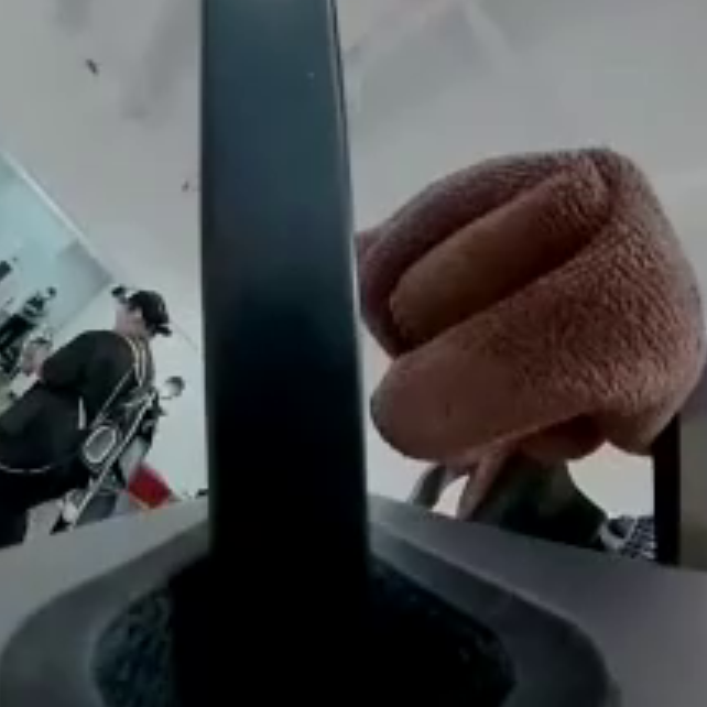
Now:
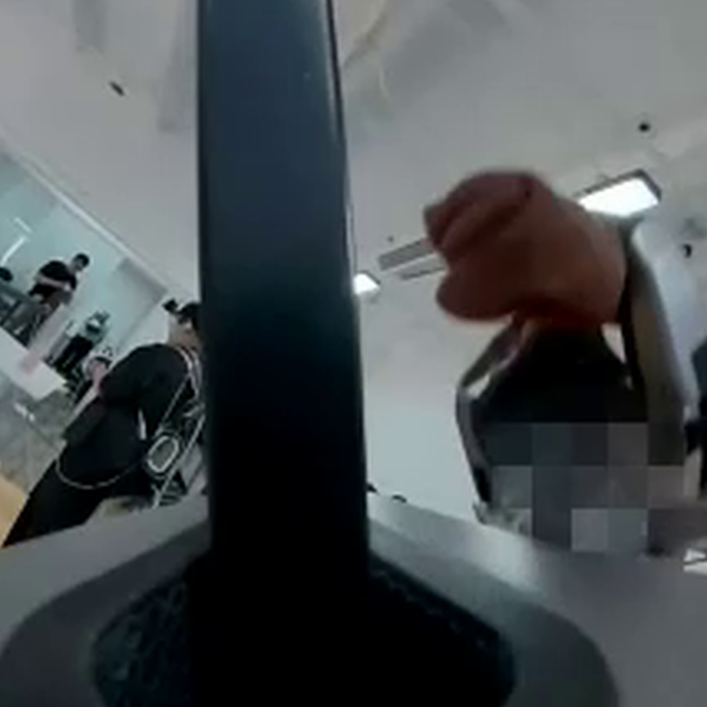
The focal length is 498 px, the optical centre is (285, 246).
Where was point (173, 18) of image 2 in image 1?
[159, 4]
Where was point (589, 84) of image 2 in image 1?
[559, 127]
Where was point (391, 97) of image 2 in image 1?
[365, 113]
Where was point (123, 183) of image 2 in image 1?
[85, 163]
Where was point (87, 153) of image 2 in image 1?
[52, 128]
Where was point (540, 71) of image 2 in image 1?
[513, 108]
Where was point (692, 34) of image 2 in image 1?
[664, 93]
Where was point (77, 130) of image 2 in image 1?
[46, 103]
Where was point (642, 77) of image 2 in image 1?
[610, 128]
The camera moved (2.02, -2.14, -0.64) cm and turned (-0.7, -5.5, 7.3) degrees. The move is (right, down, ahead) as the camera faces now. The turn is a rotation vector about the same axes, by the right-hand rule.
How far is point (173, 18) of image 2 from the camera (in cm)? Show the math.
Same point in image 1: (159, 4)
Lens distortion: too large to triangulate
Estimated depth ≈ 438.4 cm
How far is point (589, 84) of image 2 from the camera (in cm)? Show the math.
Same point in image 1: (559, 127)
Lens distortion: too large to triangulate
Estimated depth ≈ 236.7 cm
